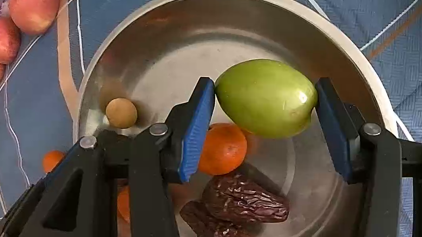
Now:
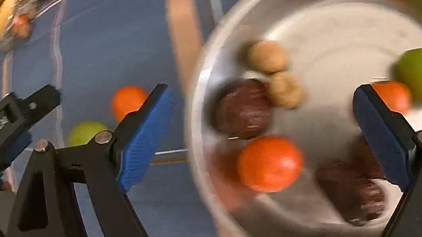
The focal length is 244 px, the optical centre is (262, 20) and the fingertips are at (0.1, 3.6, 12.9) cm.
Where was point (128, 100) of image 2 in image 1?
[50, 162]
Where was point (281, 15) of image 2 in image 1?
[133, 69]
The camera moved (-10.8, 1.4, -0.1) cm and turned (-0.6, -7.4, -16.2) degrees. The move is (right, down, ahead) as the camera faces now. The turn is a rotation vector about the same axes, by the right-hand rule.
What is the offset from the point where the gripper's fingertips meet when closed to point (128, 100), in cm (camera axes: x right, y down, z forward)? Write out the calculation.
In image 1: (50, 162)
Lens distortion: too large to triangulate
Depth by eye ≈ 16.3 cm
Right of the camera ≈ -10.5 cm
Down from the camera ≈ 6.3 cm
From the fingertips = (right, down, depth) − fingertips = (-10.5, 6.3, 16.3) − (0.1, 3.6, 12.9) = (-10.6, 2.7, 3.4) cm
Between the fingers? no
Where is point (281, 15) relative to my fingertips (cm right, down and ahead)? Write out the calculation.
In image 1: (133, 69)
Lens distortion: too large to triangulate
Depth by eye ≈ 18.3 cm
Right of the camera = (x − centre x) × depth / focal length = (281 − 262) × 18.3 / 244 = 1.4 cm
Down from the camera = (y − centre y) × depth / focal length = (15 − 20) × 18.3 / 244 = -0.4 cm
From the fingertips = (right, down, depth) − fingertips = (1.4, -0.4, 18.3) − (0.1, 3.6, 12.9) = (1.3, -4.0, 5.4) cm
Between the fingers? no
